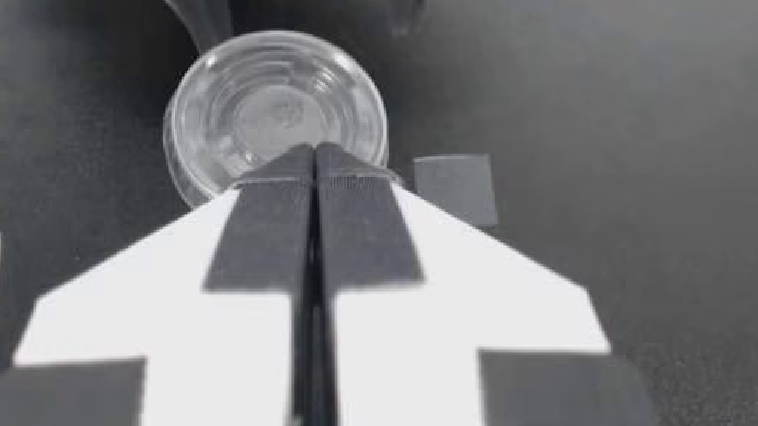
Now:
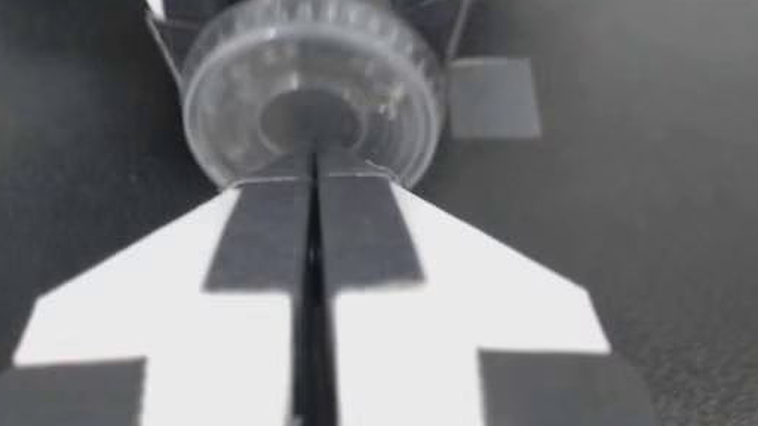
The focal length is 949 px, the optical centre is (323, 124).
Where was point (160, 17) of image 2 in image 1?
moved
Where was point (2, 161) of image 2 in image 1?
[28, 245]
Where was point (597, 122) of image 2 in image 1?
[545, 209]
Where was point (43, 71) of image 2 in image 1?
[64, 166]
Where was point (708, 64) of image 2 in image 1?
[642, 157]
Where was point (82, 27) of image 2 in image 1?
[97, 127]
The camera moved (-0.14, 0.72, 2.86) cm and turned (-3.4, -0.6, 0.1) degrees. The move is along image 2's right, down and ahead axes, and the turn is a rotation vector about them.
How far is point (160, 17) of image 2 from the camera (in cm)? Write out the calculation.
Same point in image 1: it moved, so can't triangulate
Depth ≈ 15.2 cm
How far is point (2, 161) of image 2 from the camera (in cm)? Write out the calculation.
Same point in image 1: (28, 245)
Lens distortion: small
With the camera's turn undone = (28, 245) rotated by (3.4, 0.6, -0.1) degrees = (41, 188)
Parallax in x = 41 - 2 = 39 px
Pixels from centre = 41 - 323 = -282 px
Depth = (focal length × move right - pixels from centre × move ahead) / parallax = (949 × (-0.14) - (-282) × 2.86) / 39 = (-132.86 - (-806.52)) / 39 = 673.66 / 39 = 17.3 cm
